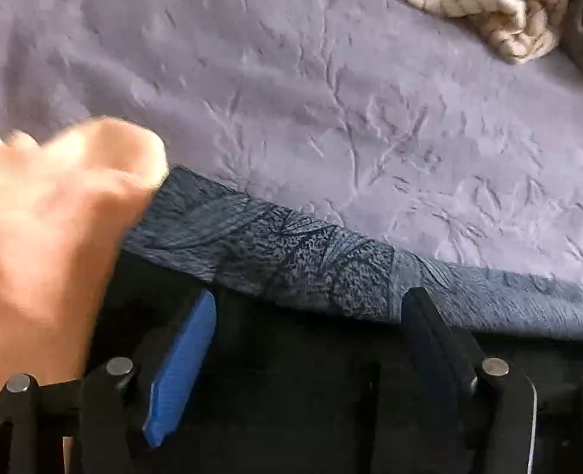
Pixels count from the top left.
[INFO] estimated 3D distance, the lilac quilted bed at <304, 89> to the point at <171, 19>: 121 mm
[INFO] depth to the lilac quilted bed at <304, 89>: 237 mm
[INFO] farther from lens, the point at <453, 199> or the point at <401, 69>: The point at <401, 69>
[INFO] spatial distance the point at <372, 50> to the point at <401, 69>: 29 mm
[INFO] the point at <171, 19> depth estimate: 236 mm
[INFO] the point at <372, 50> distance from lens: 265 mm
